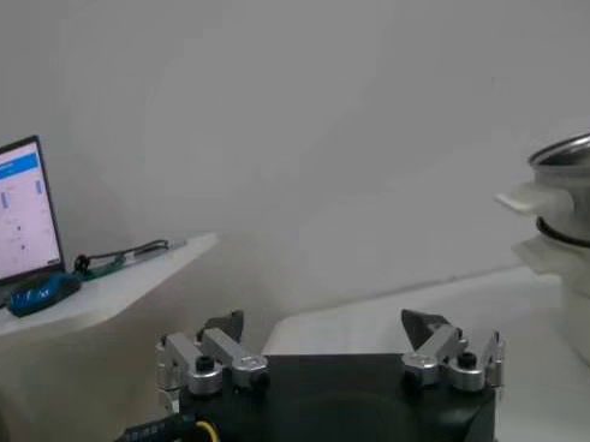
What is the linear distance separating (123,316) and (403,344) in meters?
0.644

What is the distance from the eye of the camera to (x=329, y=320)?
0.713m

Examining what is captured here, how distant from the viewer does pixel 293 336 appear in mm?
690

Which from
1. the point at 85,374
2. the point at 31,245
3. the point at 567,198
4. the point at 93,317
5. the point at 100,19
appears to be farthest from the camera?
the point at 85,374

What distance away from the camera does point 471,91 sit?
66.1cm

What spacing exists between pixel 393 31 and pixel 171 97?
0.426m

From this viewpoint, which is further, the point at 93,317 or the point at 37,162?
the point at 37,162

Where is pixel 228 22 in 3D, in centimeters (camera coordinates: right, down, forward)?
(-11.9, -35.9, 72.0)

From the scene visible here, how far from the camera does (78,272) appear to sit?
592 mm

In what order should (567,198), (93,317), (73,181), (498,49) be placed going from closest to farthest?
(567,198), (93,317), (498,49), (73,181)

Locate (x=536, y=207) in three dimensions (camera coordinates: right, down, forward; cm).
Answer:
(22.0, -1.2, 35.6)

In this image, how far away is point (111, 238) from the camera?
860mm

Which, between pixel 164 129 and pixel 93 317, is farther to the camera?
pixel 164 129

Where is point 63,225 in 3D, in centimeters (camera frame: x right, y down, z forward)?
(-51.4, 1.0, 88.0)

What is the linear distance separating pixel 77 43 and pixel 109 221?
14.15 inches

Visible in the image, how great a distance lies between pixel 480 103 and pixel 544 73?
105 millimetres

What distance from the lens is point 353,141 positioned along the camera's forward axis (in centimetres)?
71.5

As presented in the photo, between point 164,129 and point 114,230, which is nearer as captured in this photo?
point 164,129

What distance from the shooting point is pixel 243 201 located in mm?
782

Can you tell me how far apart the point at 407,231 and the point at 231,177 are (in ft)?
1.153

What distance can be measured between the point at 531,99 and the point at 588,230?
1.305ft

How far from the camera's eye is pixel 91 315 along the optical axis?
1.254ft

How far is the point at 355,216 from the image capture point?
2.437ft
